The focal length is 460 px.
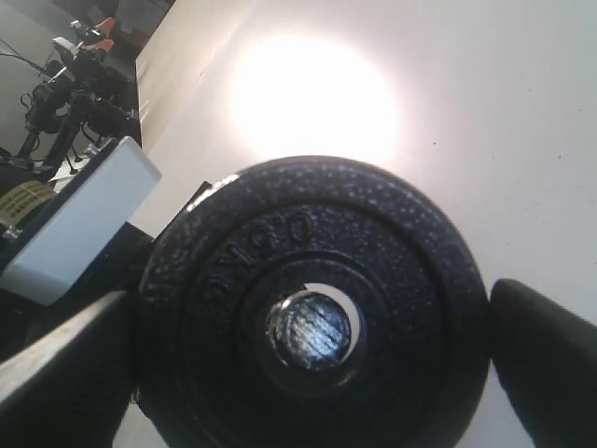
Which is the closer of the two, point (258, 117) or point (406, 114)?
point (406, 114)

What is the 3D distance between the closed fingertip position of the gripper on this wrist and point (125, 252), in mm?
144

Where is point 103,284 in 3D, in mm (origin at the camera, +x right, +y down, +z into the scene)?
(-94, 38, 223)

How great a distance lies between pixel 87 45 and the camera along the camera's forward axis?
1.453 meters

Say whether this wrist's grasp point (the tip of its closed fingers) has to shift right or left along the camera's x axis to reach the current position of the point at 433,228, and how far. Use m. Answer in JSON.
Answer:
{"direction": "right", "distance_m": 0.030}

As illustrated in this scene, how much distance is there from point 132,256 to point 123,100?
1596mm

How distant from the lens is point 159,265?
0.107 m

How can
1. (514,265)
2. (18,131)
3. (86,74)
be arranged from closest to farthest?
(514,265) → (86,74) → (18,131)

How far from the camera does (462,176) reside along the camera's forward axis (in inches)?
11.23

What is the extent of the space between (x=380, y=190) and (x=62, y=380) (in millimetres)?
79

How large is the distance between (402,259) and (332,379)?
0.106 ft

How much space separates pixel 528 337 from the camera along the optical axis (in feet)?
0.316

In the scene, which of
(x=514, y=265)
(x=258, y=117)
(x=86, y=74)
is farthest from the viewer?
(x=86, y=74)

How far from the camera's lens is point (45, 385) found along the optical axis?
8.9cm

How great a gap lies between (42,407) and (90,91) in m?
1.467

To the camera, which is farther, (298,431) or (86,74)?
(86,74)

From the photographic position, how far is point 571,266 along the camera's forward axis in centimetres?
21.1

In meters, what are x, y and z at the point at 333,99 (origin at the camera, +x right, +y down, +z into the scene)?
(0.036, -0.106, 0.460)

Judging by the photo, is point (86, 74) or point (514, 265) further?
point (86, 74)

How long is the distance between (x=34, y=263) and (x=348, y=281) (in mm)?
124

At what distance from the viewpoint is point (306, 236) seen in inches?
4.27

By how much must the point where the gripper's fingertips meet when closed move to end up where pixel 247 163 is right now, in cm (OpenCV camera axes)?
(-6.1, -8.3, 42.7)

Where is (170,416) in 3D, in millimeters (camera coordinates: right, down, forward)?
(-29, 48, 104)

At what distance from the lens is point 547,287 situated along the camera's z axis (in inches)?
8.43

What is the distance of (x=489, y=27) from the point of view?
335mm

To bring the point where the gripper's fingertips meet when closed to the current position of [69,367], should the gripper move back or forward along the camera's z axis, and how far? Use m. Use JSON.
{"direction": "back", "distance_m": 0.023}

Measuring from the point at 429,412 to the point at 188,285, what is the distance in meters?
0.063
